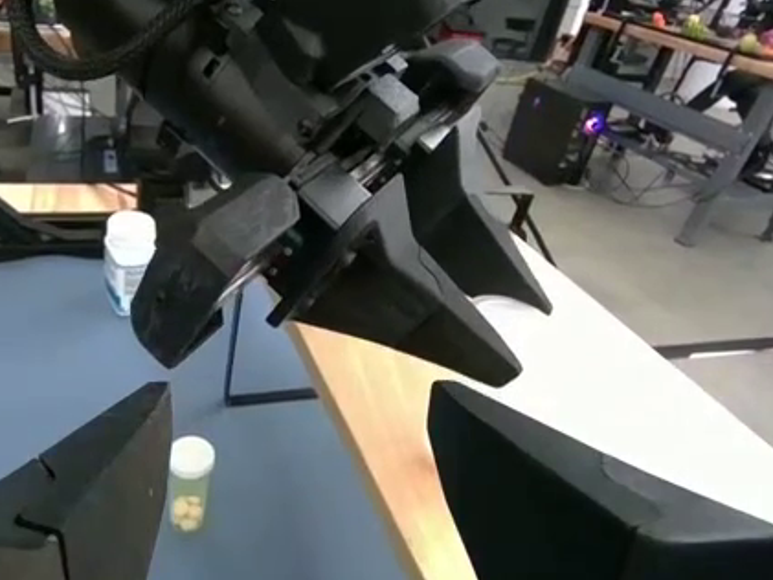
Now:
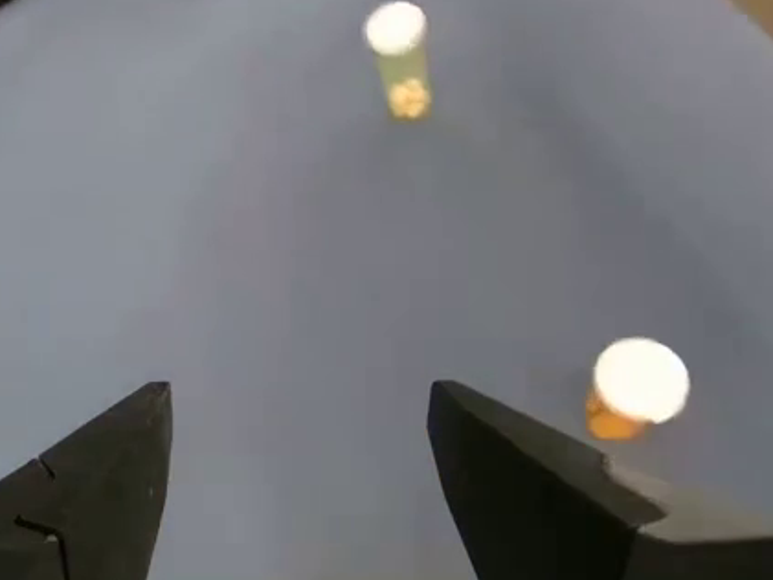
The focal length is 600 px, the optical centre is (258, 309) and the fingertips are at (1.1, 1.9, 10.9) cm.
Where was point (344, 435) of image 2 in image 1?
out of view
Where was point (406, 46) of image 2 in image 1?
[196, 473]
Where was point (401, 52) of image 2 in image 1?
[191, 476]
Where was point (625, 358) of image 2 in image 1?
out of view
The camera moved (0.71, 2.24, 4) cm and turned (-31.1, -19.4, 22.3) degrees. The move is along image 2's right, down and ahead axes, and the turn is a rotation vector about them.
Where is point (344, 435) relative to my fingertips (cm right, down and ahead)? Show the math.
Same point in image 1: out of view, so can't triangulate
Estimated depth ≈ 27.7 cm
Right of the camera = (x - centre x) × depth / focal length = (344 - 258) × 27.7 / 600 = 4.0 cm
Down from the camera = (y - centre y) × depth / focal length = (435 - 309) × 27.7 / 600 = 5.8 cm
Offset = (right, down, depth) - fingertips = (4.0, 5.8, 27.7) - (1.1, 1.9, 10.9) = (2.9, 3.9, 16.8) cm
Between the fingers? no
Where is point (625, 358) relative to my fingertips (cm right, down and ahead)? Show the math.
Same point in image 1: out of view, so can't triangulate
Estimated depth ≈ 19.3 cm
Right of the camera = (x - centre x) × depth / focal length = (625 - 258) × 19.3 / 600 = 11.8 cm
Down from the camera = (y - centre y) × depth / focal length = (358 - 309) × 19.3 / 600 = 1.6 cm
Offset = (right, down, depth) - fingertips = (11.8, 1.6, 19.3) - (1.1, 1.9, 10.9) = (10.7, -0.3, 8.4) cm
Between the fingers? no
